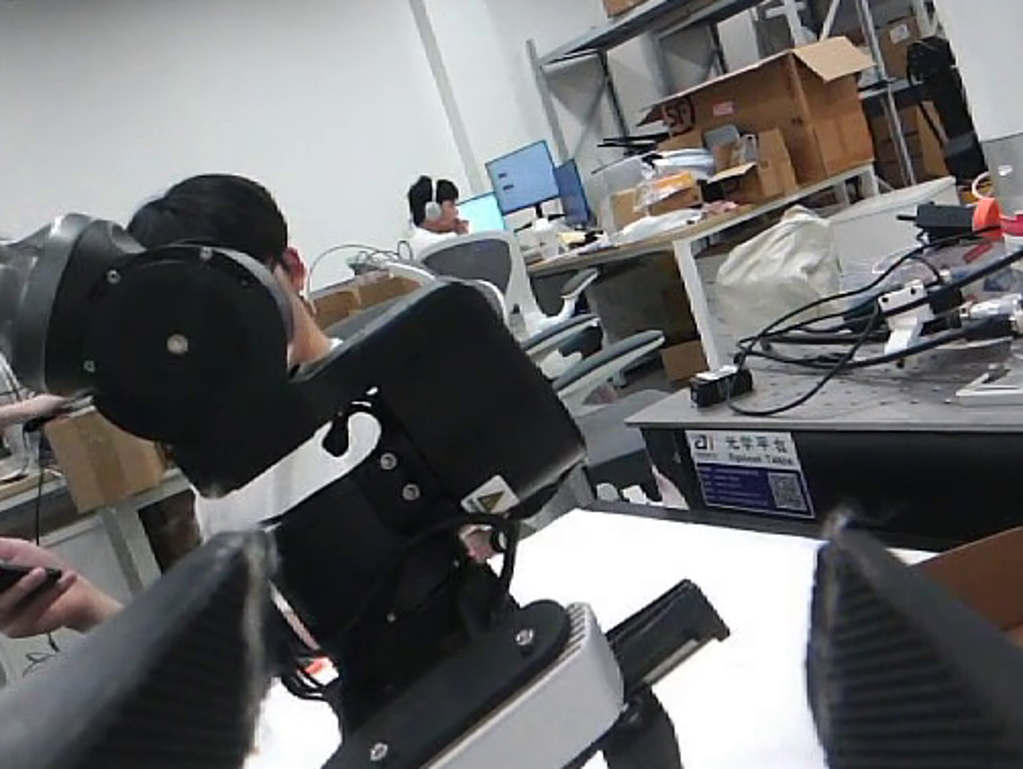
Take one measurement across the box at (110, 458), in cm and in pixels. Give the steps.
True size ≈ 19.9 cm
Endpoints: (90, 410), (126, 497)
Apparent size = √((126 − 90)² + (497 − 410)²) = 94 px
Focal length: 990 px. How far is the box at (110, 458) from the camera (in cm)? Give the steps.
Distance from the camera = focal length × true size ÷ apparent size = 990 × 19.9 ÷ 94 = 209.6 cm
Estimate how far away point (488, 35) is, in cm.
458.9
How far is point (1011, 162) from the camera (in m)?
0.598
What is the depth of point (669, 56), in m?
5.157
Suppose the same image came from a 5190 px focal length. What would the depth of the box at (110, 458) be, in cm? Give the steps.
Distance from the camera = focal length × true size ÷ apparent size = 5190 × 19.9 ÷ 94 = 1098.7 cm
